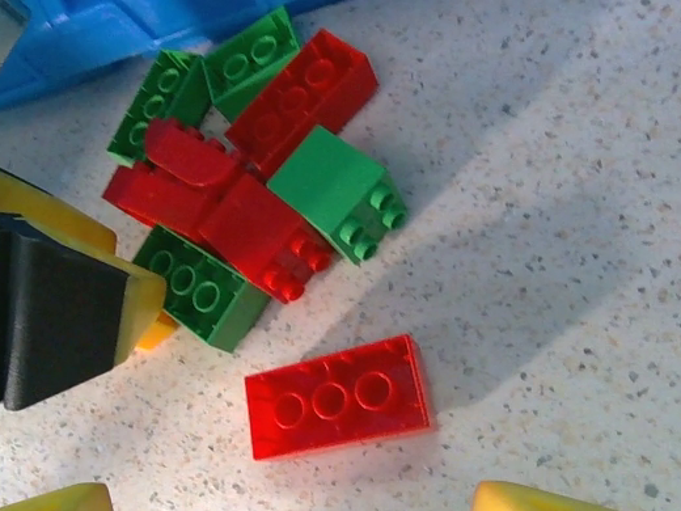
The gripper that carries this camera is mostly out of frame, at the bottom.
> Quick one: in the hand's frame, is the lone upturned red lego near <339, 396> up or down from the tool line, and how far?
down 1.2 inches
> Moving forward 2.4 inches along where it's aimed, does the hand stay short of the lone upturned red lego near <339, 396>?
yes
